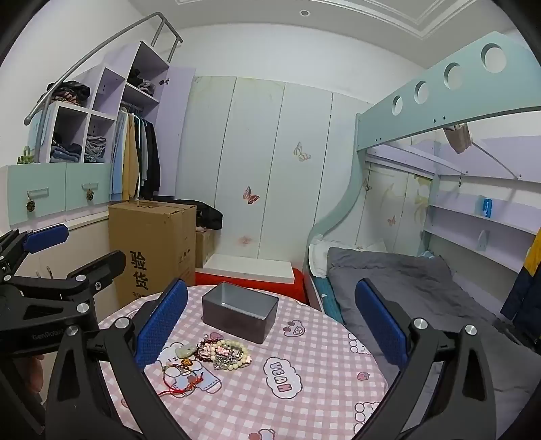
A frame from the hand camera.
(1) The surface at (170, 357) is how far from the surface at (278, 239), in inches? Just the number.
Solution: 54.3
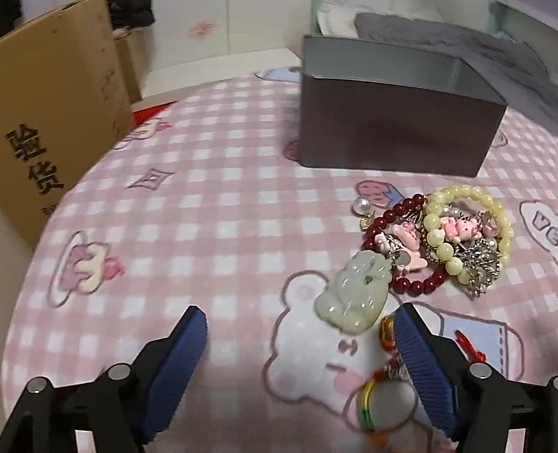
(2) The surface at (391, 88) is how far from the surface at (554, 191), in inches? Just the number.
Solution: 7.5
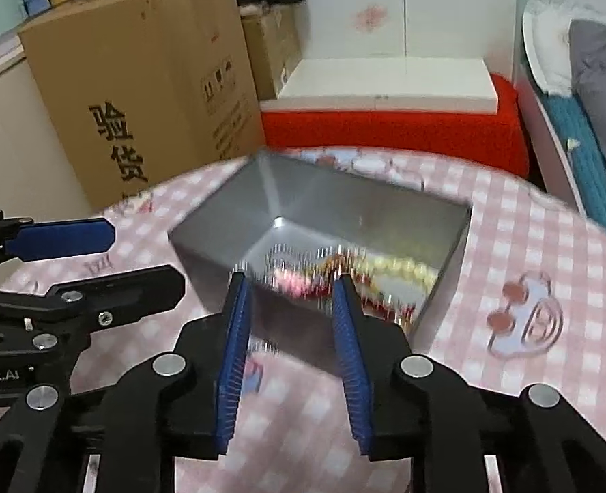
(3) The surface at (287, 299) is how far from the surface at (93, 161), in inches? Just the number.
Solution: 38.2
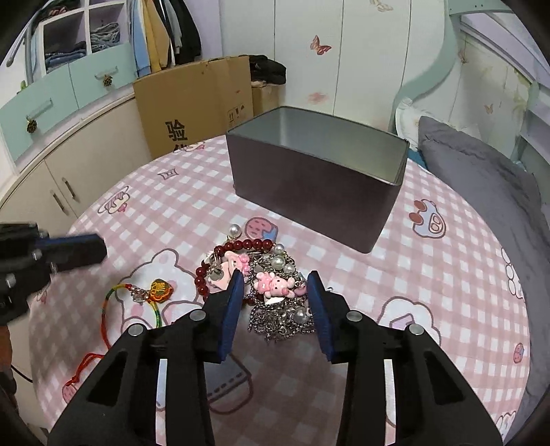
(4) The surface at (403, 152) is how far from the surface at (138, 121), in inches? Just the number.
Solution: 41.0
